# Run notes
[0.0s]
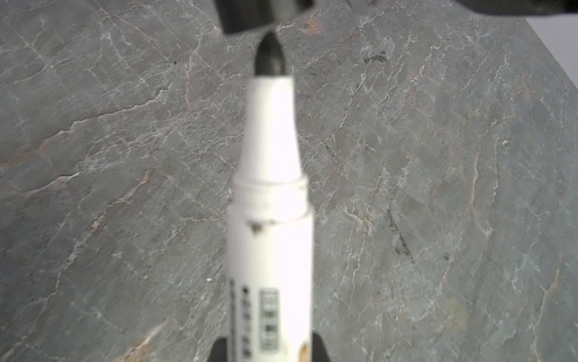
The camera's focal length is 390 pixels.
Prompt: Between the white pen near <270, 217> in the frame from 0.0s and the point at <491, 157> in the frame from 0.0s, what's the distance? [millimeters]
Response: They're about 336 mm apart.

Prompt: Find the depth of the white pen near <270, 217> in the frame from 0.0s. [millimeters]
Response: I'd say 57 mm.

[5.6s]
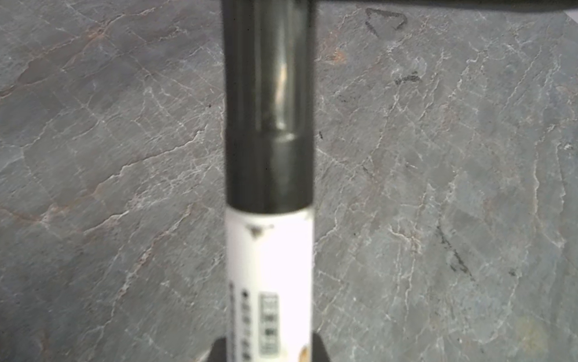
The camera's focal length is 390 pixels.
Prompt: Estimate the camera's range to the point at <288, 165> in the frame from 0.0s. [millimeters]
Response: Close to 58 mm.

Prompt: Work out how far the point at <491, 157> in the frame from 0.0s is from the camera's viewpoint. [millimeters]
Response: Around 345 mm.

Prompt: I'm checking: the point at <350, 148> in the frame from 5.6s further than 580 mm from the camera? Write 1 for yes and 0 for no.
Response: 0

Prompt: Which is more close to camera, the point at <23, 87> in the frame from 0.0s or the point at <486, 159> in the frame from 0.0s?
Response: The point at <23, 87> in the frame from 0.0s is in front.

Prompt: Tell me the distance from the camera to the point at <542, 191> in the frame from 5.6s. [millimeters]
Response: Its depth is about 309 mm.

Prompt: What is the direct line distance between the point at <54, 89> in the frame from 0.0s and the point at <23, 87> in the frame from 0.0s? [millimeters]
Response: I get 14 mm.

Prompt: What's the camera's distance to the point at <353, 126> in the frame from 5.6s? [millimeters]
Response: Roughly 282 mm from the viewpoint.

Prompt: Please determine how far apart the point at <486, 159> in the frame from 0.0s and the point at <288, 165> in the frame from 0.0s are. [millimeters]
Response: Straight line: 327 mm.

